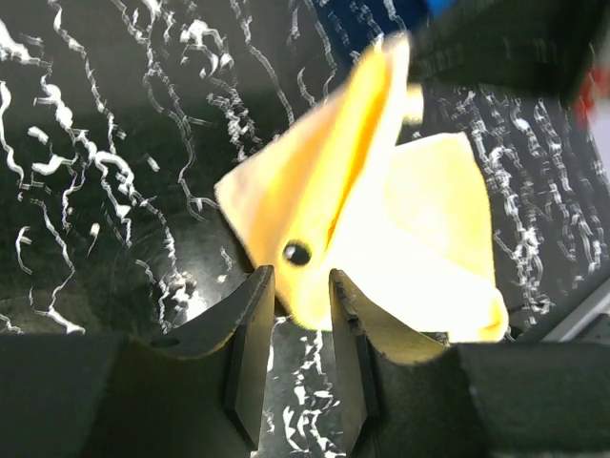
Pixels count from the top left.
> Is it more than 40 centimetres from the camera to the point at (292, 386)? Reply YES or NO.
NO
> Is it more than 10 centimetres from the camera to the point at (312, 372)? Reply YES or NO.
YES
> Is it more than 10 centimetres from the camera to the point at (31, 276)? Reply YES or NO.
YES
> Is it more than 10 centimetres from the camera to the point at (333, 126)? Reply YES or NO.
YES
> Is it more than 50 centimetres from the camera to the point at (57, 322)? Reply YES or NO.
NO
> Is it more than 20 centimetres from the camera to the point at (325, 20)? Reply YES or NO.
YES
